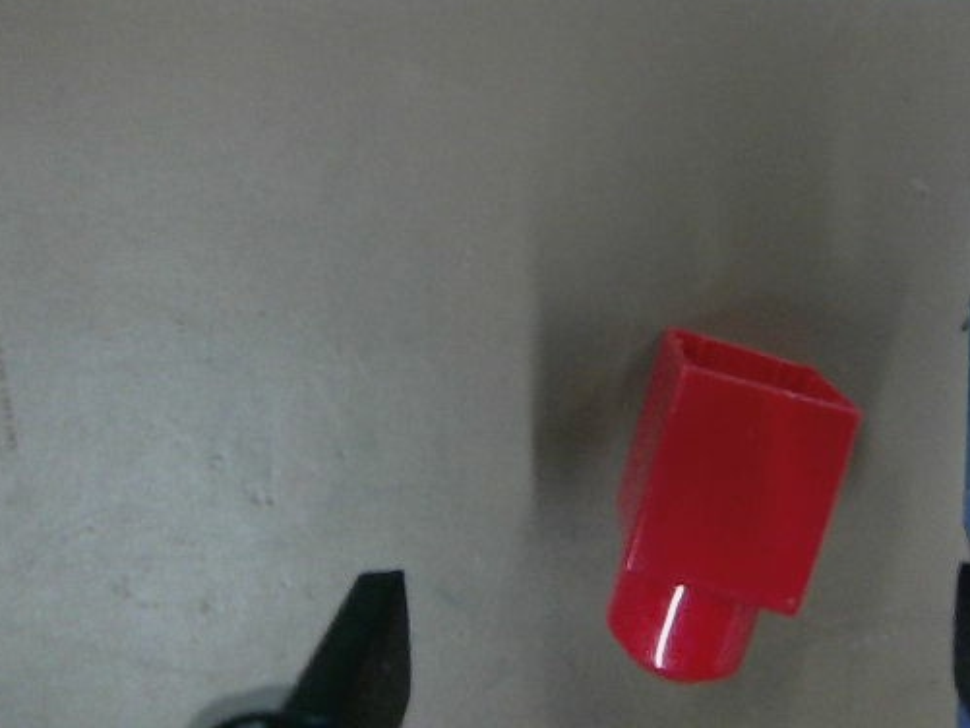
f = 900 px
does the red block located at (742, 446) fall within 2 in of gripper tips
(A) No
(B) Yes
B
